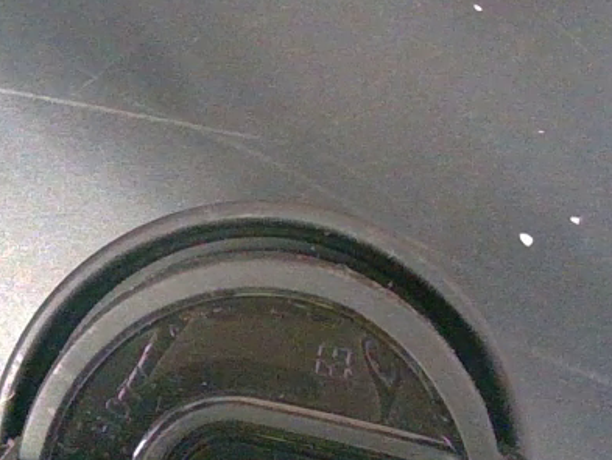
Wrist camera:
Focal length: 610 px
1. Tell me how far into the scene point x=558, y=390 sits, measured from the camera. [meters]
0.212
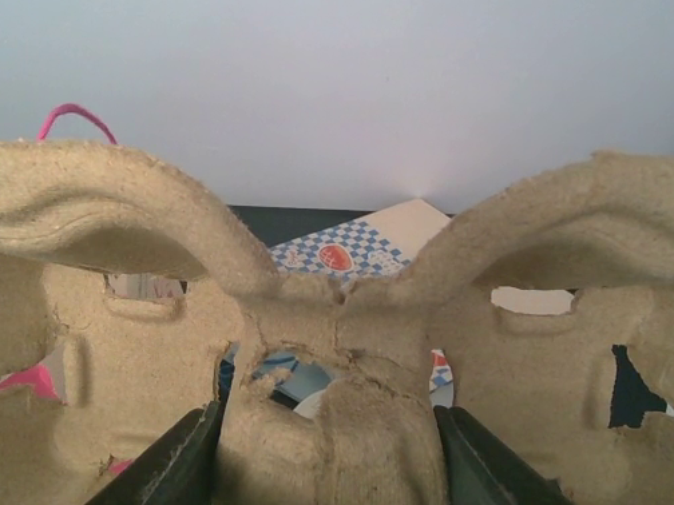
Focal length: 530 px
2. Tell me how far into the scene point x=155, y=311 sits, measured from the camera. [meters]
0.115
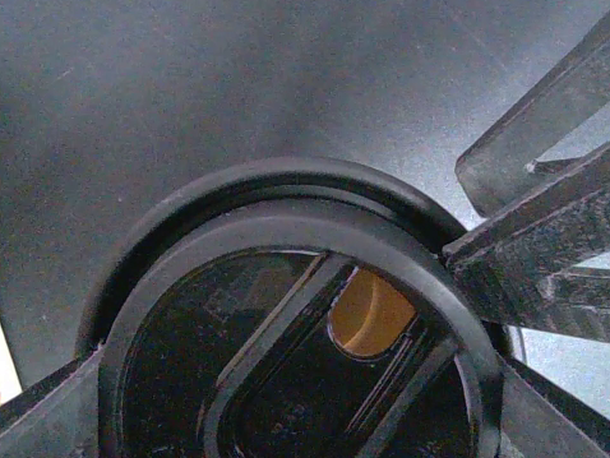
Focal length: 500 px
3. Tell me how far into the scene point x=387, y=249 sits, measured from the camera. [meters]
0.078
